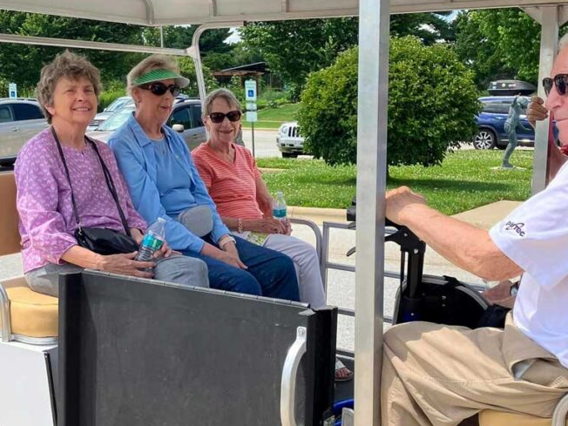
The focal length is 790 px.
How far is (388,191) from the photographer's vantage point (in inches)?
85.3

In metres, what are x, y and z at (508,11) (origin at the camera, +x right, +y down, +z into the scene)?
(4.11, -3.69, 14.60)

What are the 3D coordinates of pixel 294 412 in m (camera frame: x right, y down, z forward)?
(0.03, 0.52, 2.07)

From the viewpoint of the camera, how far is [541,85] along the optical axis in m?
3.29

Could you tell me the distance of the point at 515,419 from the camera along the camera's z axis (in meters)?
1.97

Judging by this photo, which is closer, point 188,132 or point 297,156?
point 188,132

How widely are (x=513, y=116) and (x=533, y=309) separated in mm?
12443

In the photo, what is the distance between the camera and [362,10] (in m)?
1.98

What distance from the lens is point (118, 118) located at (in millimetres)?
13117

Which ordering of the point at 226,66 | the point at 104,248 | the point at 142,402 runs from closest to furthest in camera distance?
1. the point at 142,402
2. the point at 104,248
3. the point at 226,66

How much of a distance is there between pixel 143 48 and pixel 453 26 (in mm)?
45581

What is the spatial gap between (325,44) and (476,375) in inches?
900

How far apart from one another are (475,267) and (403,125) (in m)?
9.66

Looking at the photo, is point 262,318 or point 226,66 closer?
point 262,318

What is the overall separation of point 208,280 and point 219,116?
1366mm

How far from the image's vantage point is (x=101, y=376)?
251 cm

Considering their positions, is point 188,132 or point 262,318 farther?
point 188,132

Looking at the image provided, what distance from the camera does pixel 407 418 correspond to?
2108 mm

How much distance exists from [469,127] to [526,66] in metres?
5.81

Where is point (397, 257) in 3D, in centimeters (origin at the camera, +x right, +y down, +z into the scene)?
(110, 43, 767)

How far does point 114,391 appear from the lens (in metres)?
2.49

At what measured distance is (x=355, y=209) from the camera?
2076mm

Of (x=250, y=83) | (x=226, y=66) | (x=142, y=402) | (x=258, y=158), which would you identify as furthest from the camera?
(x=226, y=66)
